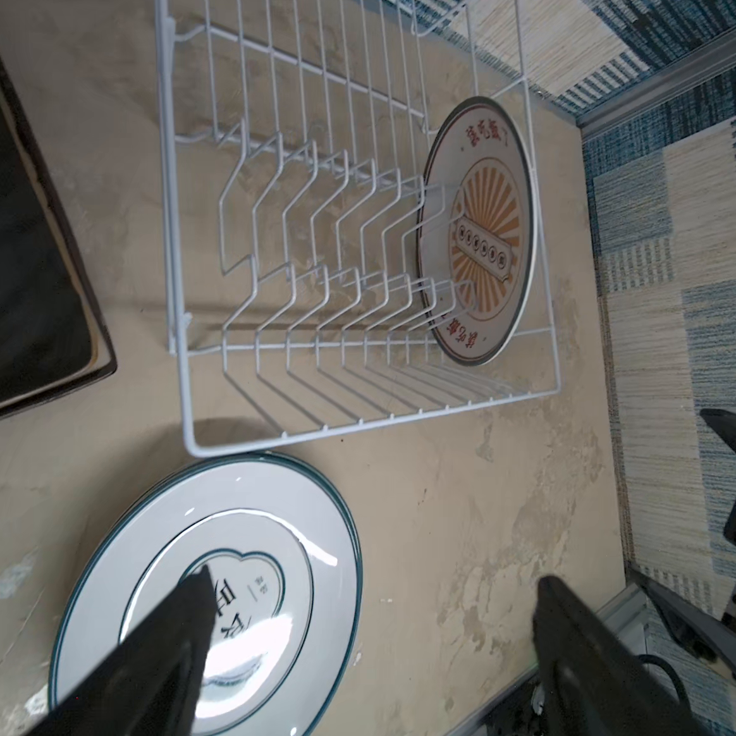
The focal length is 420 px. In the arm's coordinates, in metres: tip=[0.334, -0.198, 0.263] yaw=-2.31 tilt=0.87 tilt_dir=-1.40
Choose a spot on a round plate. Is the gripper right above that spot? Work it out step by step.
Round plate: at (251, 516)
Spot straight below the gripper: (163, 499)
Error right in the picture ≈ 0.065 m
Error up in the picture ≈ -0.018 m
Picture right, in the arm's axes = (cos(yaw), sin(yaw)) = (cos(-2.31), sin(-2.31)) = (-0.674, -0.739)
Picture up, in the arm's axes = (-sin(yaw), cos(yaw)) = (0.739, -0.674)
Move = error right × picture right + error up × picture up = 0.065 × (-0.674, -0.739) + (-0.018) × (0.739, -0.674) = (-0.057, -0.036) m
Target = tip + move = (0.334, -0.198) + (-0.057, -0.036) = (0.277, -0.234) m
Length of the move = √((-0.057)² + (-0.036)²) = 0.067 m
Lined up (within 0.02 m)? 0.067 ≥ 0.02, so no
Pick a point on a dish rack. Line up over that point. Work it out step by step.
Dish rack: at (306, 311)
Spot straight below the gripper: (163, 499)
Error right in the picture ≈ 0.107 m
Error up in the picture ≈ 0.138 m
Picture right, in the arm's axes = (cos(yaw), sin(yaw)) = (cos(-2.31), sin(-2.31)) = (-0.674, -0.739)
Picture up, in the arm's axes = (-sin(yaw), cos(yaw)) = (0.739, -0.674)
Move = error right × picture right + error up × picture up = 0.107 × (-0.674, -0.739) + 0.138 × (0.739, -0.674) = (0.030, -0.172) m
Target = tip + move = (0.334, -0.198) + (0.030, -0.172) = (0.364, -0.370) m
Length of the move = √(0.030² + (-0.172)²) = 0.175 m
Lined up before the move (within 0.02 m)? 0.175 ≥ 0.02, so no
